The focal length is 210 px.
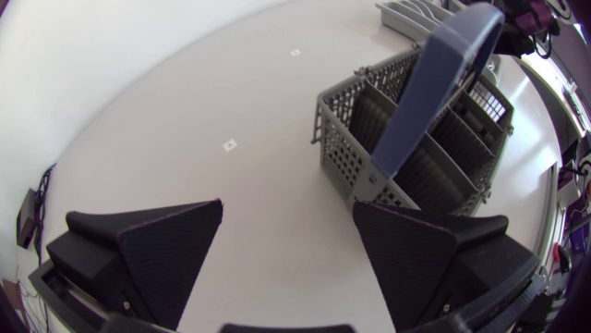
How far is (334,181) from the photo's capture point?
0.230 m

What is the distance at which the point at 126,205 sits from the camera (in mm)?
257

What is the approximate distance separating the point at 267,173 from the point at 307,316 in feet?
0.590

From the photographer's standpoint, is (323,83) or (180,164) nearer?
(180,164)

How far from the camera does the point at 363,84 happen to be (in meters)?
0.177

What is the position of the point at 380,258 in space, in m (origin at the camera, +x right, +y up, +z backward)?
(0.043, -0.049, -0.079)

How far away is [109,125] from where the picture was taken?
0.365 m

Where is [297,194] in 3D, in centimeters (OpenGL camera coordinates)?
(1.3, -5.2, -24.5)

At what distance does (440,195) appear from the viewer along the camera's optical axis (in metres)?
0.149

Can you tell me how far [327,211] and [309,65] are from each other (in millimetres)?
264

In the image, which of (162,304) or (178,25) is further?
(178,25)

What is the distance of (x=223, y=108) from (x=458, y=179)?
0.333 metres

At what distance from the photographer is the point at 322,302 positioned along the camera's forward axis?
178 millimetres

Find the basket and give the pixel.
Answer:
[342,153]

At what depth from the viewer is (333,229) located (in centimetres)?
21.8

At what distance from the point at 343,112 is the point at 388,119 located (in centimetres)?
4.4

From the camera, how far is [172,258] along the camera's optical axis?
0.201ft

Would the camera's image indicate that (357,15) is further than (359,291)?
Yes
